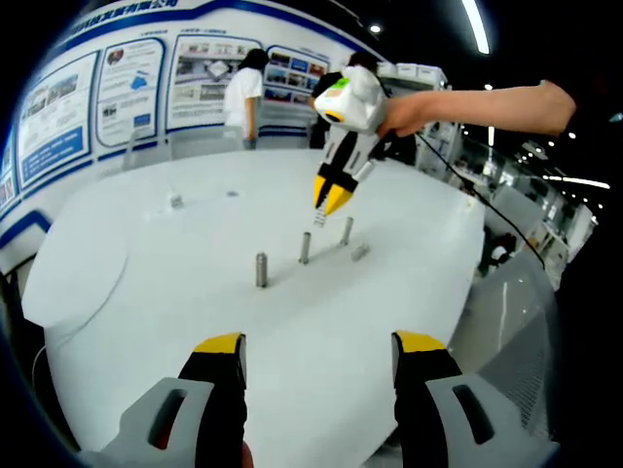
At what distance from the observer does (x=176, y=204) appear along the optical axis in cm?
40.9

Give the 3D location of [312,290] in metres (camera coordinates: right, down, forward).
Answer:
(-0.004, 0.077, 0.303)

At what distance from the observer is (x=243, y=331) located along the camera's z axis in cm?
22.4

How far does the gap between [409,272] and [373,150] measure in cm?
25.0

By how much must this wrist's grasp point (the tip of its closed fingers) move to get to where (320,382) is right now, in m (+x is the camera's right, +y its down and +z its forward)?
(0.002, 0.098, 0.070)

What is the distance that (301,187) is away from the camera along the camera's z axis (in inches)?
25.92

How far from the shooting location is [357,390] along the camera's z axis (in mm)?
180

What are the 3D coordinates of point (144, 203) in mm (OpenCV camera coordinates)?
(-476, -99, 425)

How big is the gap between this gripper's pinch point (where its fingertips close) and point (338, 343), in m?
0.14

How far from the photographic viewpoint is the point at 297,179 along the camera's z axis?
71.7 cm

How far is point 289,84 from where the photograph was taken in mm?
1962

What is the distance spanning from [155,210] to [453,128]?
3.73 metres

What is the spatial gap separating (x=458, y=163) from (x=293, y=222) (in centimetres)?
571.8

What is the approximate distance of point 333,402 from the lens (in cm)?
16.6

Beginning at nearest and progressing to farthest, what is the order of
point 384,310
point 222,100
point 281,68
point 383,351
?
point 383,351
point 384,310
point 222,100
point 281,68

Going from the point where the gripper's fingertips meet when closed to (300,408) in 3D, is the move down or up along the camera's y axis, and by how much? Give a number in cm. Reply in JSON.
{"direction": "down", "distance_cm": 11.2}

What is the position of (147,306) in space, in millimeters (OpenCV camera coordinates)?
(-235, 95, 207)

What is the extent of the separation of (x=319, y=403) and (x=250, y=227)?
346 millimetres

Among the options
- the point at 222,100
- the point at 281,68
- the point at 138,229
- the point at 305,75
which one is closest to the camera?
the point at 138,229

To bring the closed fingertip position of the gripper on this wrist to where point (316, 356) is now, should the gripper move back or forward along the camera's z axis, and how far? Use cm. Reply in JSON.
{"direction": "forward", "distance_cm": 9.8}

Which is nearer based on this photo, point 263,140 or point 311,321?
point 311,321

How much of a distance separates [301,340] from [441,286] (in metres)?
0.30

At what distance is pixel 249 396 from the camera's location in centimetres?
15.8

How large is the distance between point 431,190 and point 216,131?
4.052 feet

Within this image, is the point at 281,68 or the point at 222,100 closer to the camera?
the point at 222,100

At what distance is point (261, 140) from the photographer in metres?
2.21

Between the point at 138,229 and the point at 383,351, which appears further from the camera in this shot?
the point at 138,229
